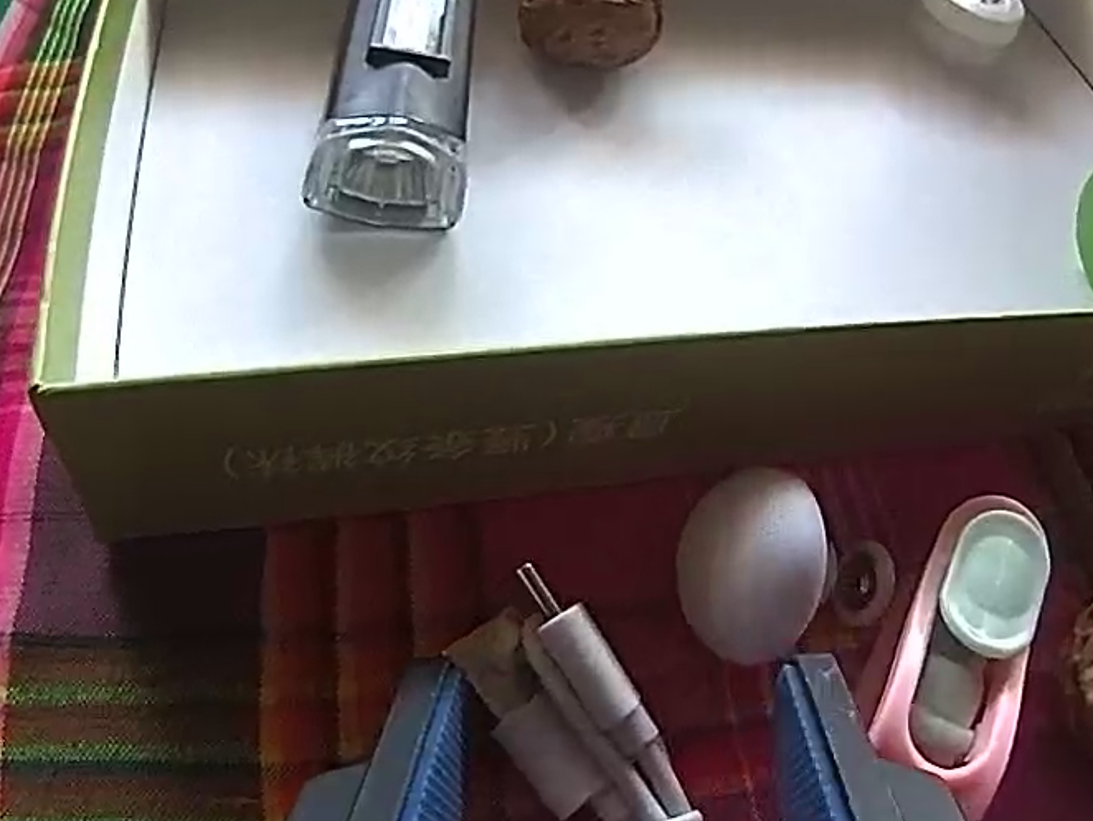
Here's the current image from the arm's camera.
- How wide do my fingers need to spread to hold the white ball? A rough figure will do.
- 2 centimeters
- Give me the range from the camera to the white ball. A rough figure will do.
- 12 centimeters
